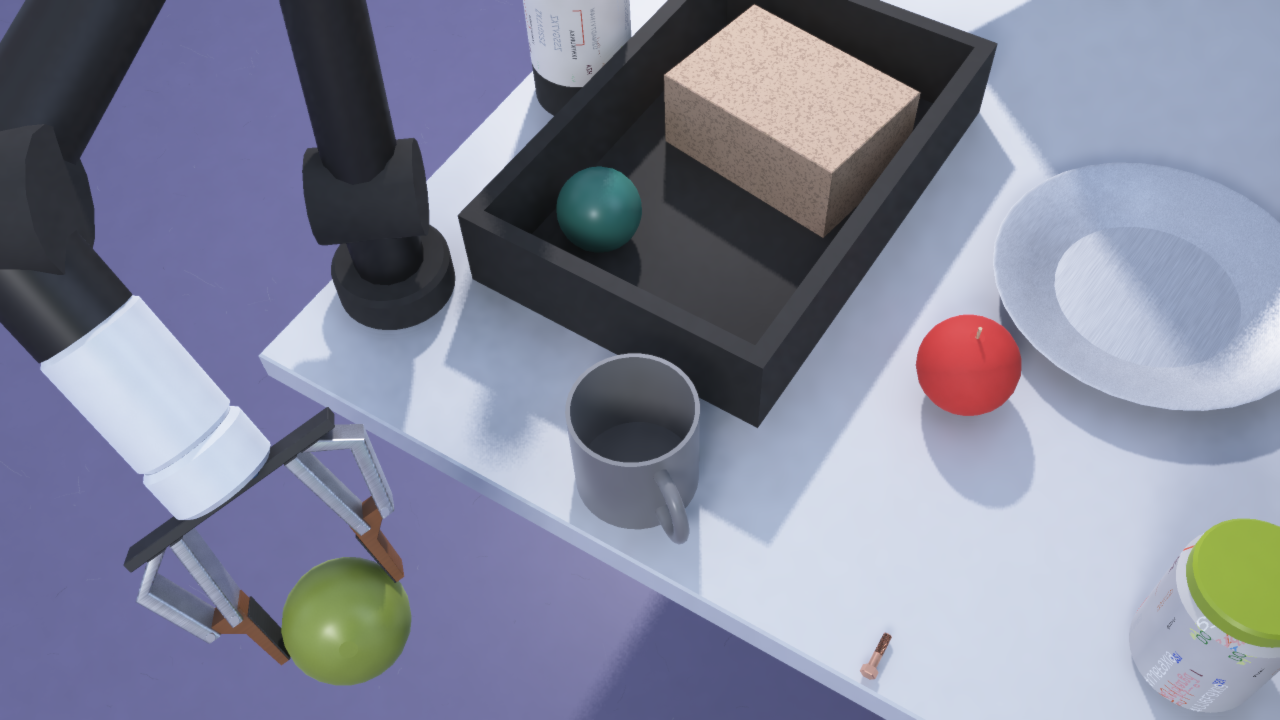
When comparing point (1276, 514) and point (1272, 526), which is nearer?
point (1272, 526)

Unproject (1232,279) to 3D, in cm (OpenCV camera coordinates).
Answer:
(45.3, -6.2, 91.0)

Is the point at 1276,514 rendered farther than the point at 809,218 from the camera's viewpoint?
No

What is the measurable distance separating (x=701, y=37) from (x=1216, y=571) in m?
0.639

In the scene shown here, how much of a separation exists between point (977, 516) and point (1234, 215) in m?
0.343

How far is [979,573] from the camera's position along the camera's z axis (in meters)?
0.783

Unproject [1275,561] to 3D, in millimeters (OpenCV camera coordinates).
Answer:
(351, 111, 658)

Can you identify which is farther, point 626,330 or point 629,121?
point 629,121

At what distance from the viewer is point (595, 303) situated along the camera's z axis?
0.857 metres

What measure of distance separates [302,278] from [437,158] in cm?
32.2

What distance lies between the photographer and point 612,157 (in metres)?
1.010

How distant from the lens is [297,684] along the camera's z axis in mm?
1511

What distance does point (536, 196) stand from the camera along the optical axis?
942 millimetres

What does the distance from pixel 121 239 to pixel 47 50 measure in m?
1.525

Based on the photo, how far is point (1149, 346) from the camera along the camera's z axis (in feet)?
2.879

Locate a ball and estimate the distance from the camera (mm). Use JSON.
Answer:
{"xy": [599, 209], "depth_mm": 898}

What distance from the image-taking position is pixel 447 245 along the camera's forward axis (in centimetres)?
92.2

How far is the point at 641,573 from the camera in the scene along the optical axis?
31.66 inches

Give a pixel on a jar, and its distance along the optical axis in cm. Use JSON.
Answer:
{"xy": [1214, 619], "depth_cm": 64.9}
